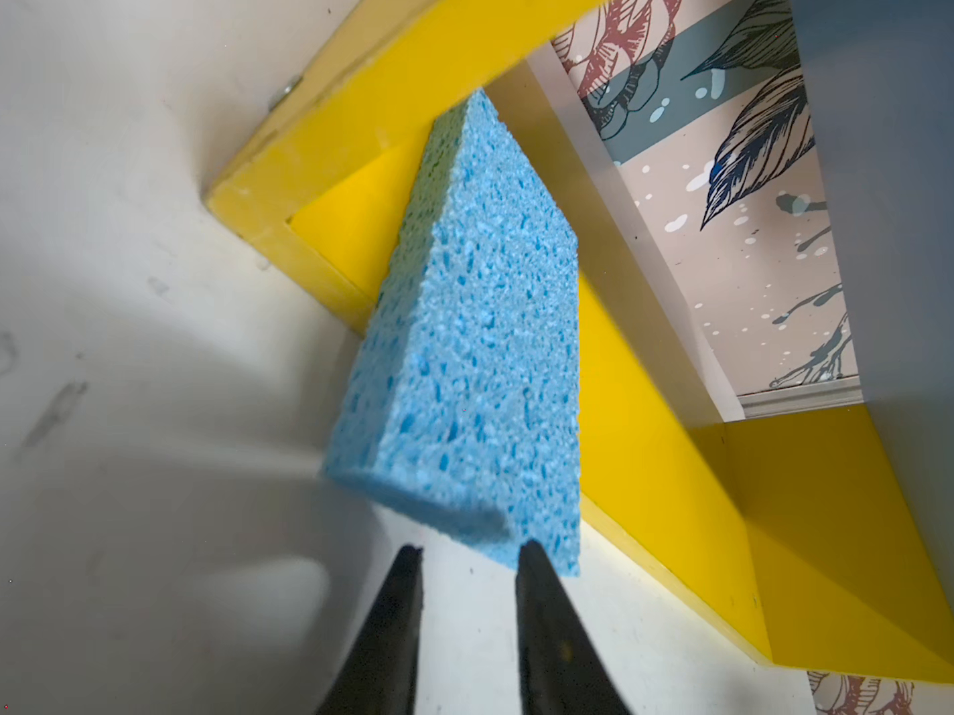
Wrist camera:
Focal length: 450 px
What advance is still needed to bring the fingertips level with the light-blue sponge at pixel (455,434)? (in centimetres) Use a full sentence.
Projected onto the approach axis, the distance from the fingertips to the light-blue sponge at pixel (455,434) comes to 1.0 cm.
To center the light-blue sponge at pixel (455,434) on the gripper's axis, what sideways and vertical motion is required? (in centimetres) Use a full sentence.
To center the light-blue sponge at pixel (455,434) on the tool axis, the gripper moves 0.3 cm left and 2.3 cm up.
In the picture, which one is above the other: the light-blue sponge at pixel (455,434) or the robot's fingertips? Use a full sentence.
The light-blue sponge at pixel (455,434) appears above the robot's fingertips in the picture.
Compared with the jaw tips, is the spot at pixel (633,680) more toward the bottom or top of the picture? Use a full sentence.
The spot at pixel (633,680) is closer to the bottom edge than the jaw tips.
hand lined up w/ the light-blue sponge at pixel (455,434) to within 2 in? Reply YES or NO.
YES
